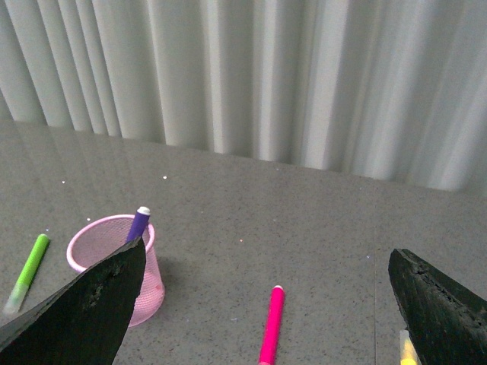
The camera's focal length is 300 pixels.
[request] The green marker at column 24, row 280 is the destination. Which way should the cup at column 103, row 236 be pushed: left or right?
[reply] left
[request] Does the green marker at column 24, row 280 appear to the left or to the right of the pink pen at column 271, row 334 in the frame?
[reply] left
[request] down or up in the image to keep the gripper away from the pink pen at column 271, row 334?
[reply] up
